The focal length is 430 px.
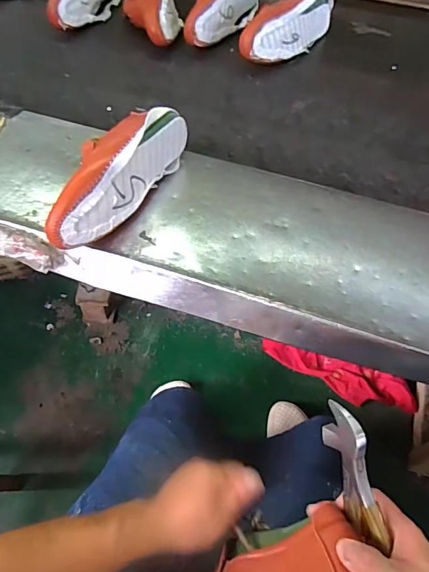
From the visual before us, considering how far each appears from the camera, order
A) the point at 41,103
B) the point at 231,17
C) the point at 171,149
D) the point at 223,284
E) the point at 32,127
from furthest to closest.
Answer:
the point at 231,17
the point at 41,103
the point at 32,127
the point at 171,149
the point at 223,284

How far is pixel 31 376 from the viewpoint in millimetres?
1135

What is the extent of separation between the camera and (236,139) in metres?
0.750

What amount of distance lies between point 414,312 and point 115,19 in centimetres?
91.3

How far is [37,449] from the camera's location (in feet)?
3.383

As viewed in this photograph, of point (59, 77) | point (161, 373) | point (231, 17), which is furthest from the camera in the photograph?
point (161, 373)

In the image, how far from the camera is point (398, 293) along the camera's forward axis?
534 mm

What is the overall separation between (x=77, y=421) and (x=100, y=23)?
95.8cm

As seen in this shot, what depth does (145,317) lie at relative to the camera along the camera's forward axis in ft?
4.231

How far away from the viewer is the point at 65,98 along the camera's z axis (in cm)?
77.0

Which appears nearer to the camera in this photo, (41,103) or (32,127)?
(32,127)

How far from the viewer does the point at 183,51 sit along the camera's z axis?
90.3 cm

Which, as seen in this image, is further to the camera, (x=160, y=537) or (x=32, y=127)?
(x=32, y=127)

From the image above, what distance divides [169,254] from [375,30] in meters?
0.774

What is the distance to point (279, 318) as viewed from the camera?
20.22 inches

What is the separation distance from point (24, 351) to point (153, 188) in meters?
0.805

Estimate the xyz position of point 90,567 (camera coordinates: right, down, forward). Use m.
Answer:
(-0.112, 0.254, 0.363)

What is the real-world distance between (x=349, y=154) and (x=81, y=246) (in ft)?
1.540

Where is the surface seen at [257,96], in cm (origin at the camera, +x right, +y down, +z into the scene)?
(7.5, -34.7, 81.7)

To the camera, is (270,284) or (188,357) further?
(188,357)

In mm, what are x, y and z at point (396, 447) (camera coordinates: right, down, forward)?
(468, 423, 1125)

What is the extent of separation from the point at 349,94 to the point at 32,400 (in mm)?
1028

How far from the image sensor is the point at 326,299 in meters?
0.524
